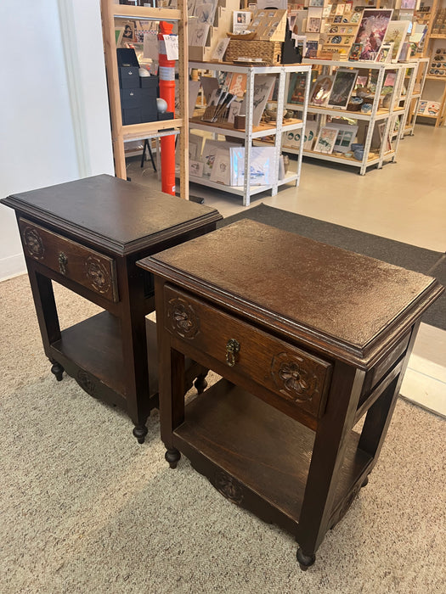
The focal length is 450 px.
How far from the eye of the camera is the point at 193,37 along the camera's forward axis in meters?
3.67

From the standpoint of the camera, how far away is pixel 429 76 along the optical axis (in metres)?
7.19

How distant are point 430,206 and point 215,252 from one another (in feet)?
11.3

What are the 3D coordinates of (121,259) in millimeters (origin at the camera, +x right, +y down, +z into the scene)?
(-271, -101, 1202)

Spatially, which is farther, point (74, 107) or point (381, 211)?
point (381, 211)

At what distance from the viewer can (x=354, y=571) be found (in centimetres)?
117

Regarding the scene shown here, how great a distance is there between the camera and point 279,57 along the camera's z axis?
367 centimetres

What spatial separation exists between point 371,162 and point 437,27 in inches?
156

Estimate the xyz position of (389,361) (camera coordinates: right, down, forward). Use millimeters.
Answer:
(379, 148, 1027)

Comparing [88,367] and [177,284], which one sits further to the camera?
[88,367]

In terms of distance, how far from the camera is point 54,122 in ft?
8.08

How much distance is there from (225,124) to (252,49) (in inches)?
23.3

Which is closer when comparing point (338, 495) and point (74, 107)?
point (338, 495)

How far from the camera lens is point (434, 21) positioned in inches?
279

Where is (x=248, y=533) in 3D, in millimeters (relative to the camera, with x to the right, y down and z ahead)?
(71, 656, 1253)

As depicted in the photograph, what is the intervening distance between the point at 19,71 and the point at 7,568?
2166 mm

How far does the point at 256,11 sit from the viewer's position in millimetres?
3715

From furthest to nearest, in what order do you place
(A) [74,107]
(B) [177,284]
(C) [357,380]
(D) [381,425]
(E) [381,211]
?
1. (E) [381,211]
2. (A) [74,107]
3. (D) [381,425]
4. (B) [177,284]
5. (C) [357,380]

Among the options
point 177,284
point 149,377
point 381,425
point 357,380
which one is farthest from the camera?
point 149,377

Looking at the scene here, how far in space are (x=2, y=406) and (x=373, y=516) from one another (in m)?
1.31

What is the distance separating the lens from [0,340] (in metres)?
2.00

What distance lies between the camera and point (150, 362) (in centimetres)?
162

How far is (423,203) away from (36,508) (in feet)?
12.8
